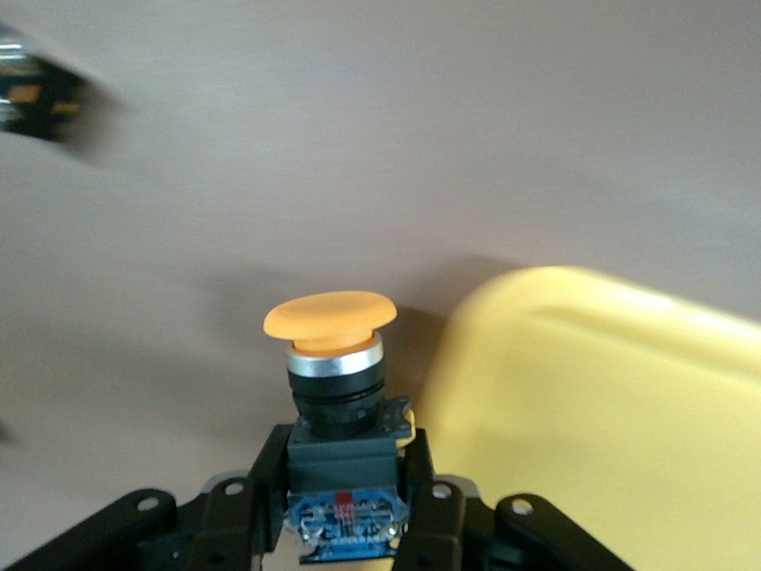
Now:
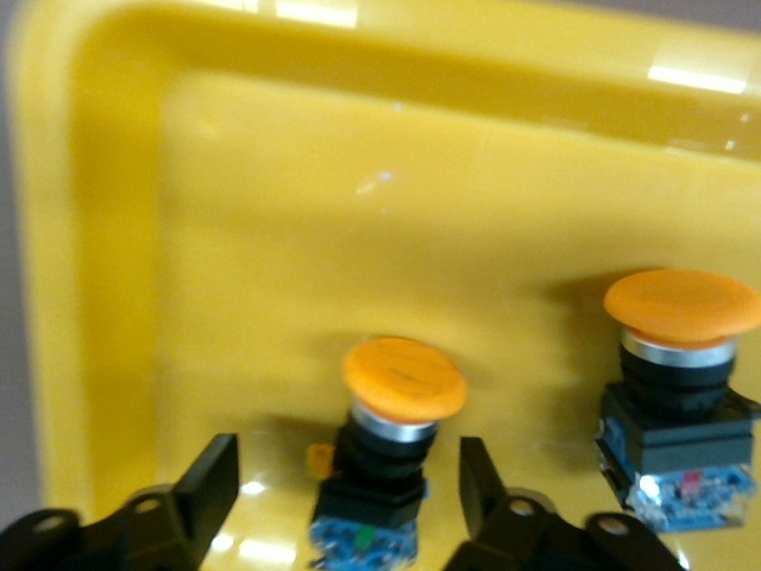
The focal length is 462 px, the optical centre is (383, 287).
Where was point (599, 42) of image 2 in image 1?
out of view
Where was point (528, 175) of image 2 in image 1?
[734, 402]
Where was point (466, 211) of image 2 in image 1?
[689, 419]
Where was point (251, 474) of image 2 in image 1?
out of view
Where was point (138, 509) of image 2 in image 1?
on the gripper
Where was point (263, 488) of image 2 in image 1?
out of view
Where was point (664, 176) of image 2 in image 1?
out of view
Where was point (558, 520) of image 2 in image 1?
on the gripper
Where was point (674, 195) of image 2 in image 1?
out of view
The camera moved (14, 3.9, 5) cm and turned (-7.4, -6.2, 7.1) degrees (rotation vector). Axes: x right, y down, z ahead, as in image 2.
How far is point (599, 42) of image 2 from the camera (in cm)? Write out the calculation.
In image 1: out of view, so can't triangulate
Depth by eye ~ 10.4 cm
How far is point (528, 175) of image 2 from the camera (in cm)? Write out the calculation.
In image 1: (734, 402)
Lens distortion: small
Corrected for the turn = (734, 402) rotated by (7.4, 6.2, -7.1) degrees = (822, 298)
Disparity in x = 822 - 528 = 294 px
Pixels from centre = 822 - 383 = 439 px
Depth = (focal length * move right - pixels from centre * move ahead) / disparity = (462 * 14 - 439 * 5) / 294 = (6468 - 2195) / 294 = 4273 / 294 = 14.5 cm
